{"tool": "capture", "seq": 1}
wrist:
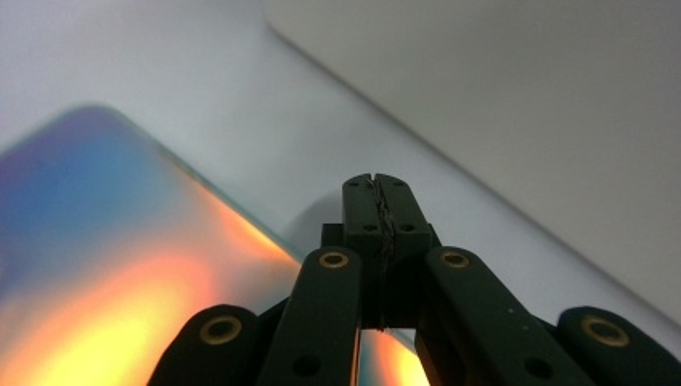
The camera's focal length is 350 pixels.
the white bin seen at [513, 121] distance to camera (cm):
10.5
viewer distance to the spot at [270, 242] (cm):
10.7
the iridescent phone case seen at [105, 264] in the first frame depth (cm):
9.9
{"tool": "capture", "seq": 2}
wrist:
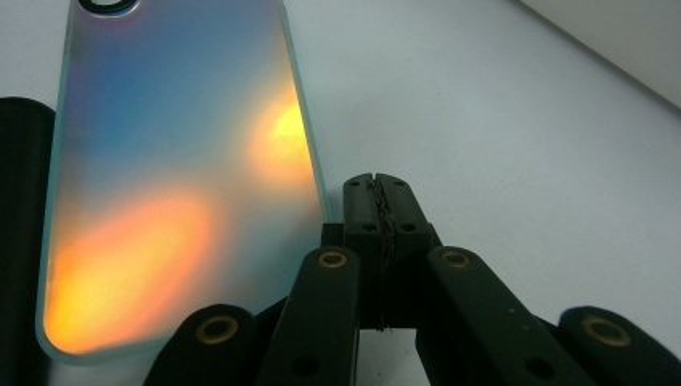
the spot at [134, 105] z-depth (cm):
11.6
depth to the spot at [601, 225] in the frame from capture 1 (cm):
10.6
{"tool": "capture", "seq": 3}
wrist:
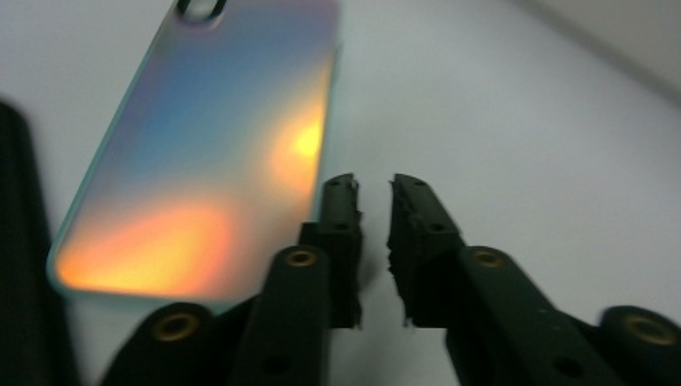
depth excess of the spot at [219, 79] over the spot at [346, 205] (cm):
5.2
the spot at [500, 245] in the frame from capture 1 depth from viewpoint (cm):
11.6
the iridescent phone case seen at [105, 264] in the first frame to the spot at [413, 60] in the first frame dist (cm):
11.1
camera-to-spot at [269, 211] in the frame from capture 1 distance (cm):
11.2
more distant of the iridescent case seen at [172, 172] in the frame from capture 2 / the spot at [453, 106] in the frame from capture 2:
spot at [453, 106] in the frame from capture 2
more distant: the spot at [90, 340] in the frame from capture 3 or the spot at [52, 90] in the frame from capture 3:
spot at [52, 90] in the frame from capture 3
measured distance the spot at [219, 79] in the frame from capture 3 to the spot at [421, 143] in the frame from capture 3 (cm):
8.7
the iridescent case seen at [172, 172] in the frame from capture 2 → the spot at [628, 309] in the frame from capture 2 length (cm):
15.2
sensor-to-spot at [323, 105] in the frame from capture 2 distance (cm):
12.7
